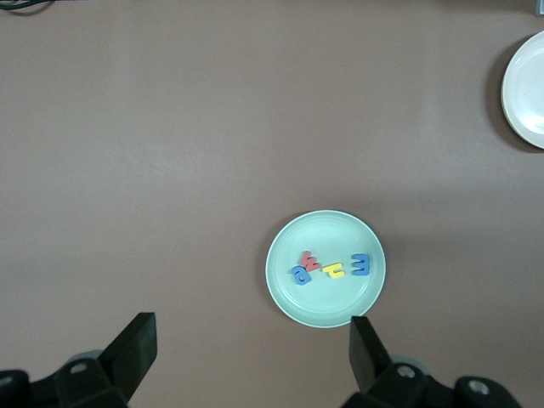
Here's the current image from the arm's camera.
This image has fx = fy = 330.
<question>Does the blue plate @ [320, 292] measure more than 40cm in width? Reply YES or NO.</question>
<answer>NO</answer>
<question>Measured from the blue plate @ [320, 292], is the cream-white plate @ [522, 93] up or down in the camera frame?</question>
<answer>up</answer>
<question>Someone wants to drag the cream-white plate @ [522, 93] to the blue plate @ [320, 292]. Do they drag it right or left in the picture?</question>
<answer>left</answer>
